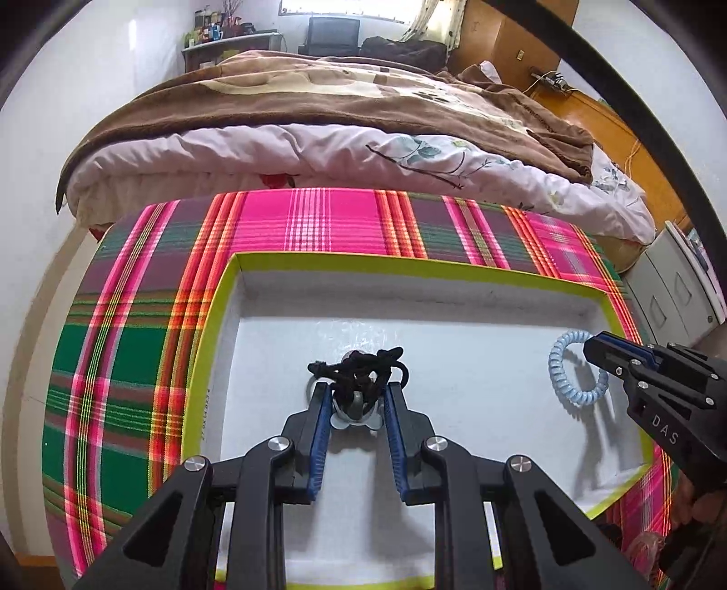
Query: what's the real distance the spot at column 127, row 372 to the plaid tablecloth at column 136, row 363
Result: 0.009 m
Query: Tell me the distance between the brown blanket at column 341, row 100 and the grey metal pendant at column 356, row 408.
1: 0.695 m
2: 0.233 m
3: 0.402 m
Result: 1
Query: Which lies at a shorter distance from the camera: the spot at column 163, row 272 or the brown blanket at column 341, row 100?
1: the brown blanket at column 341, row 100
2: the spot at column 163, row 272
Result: 2
